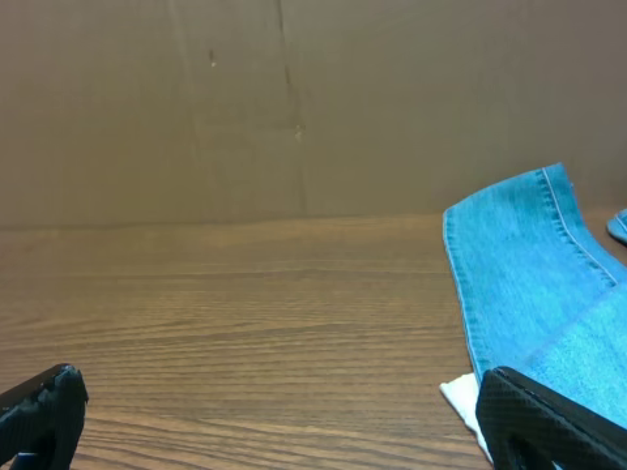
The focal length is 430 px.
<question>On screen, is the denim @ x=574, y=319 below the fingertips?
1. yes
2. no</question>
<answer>2. no</answer>
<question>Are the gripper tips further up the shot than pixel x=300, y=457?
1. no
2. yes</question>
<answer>2. yes</answer>
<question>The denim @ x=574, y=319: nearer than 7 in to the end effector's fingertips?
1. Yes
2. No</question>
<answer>2. No</answer>
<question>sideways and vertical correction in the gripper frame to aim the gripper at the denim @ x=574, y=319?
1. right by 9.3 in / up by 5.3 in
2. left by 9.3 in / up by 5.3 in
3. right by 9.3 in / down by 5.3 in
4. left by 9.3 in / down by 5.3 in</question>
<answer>3. right by 9.3 in / down by 5.3 in</answer>
